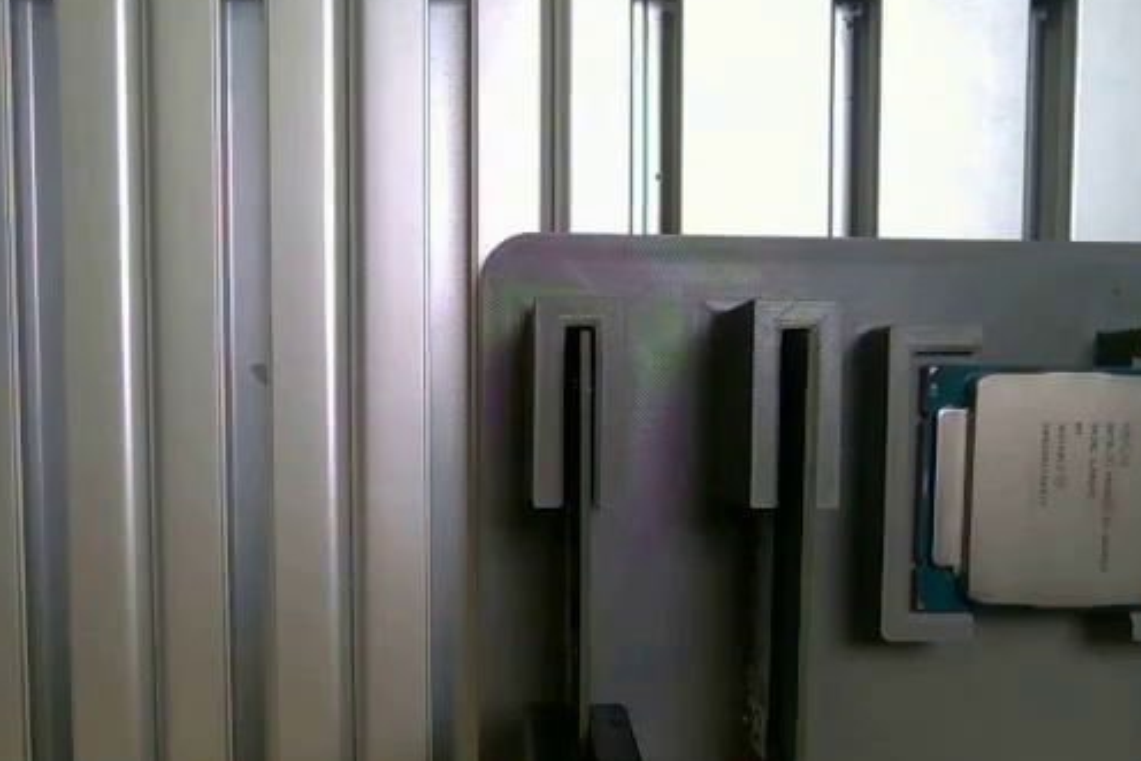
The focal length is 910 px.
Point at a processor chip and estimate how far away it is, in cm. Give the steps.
Location: (1063, 486)
Edge pixels: (1067, 609), (1075, 374)
Span in pixels = √((1075 − 1067)² + (609 − 374)²) = 235 px
Real span ≈ 4.2 cm
Distance from the camera = focal length × real span / span in pixels = 910 × 4.2 / 235 = 16.3 cm
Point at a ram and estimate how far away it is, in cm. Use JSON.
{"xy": [578, 513], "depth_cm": 15.8}
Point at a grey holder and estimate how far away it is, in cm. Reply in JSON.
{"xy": [665, 647], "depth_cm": 17.6}
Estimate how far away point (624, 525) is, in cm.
17.5
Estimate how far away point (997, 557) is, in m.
0.162
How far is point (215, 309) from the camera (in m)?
0.179
